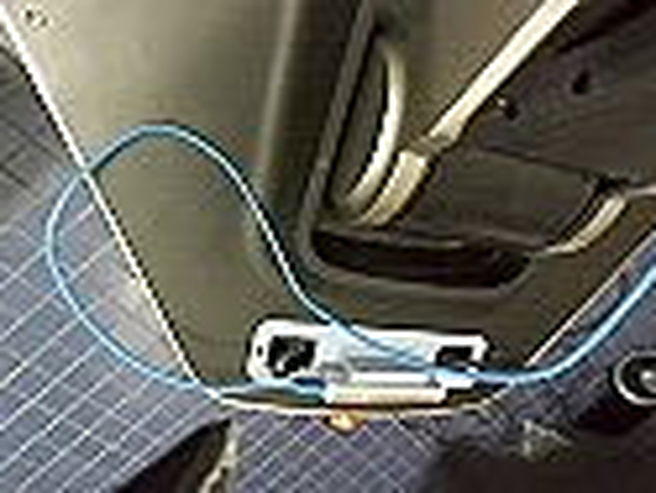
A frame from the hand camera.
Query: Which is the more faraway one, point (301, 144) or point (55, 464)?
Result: point (55, 464)
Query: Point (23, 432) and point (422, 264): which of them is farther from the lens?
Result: Point (23, 432) is the farther one.
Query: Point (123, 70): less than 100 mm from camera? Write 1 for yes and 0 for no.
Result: 0
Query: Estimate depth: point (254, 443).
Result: I'd estimate 946 mm.
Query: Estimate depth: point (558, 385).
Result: Maybe 1123 mm.
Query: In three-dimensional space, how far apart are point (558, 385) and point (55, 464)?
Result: Roughly 1081 mm in a straight line.
